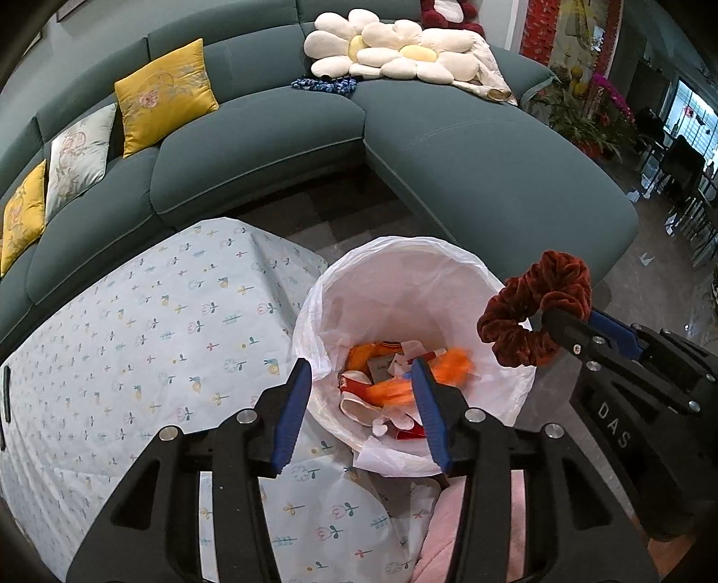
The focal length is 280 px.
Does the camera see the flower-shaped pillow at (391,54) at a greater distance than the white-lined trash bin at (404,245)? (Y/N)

Y

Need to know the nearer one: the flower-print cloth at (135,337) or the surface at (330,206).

The flower-print cloth at (135,337), by the look of it.

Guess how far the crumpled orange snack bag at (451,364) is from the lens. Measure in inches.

It's roughly 14.2 inches from the lens.

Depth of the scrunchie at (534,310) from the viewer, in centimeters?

The depth is 15.4 centimeters.

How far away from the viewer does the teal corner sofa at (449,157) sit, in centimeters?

Estimated at 56.1 centimeters.

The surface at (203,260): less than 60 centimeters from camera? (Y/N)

Y

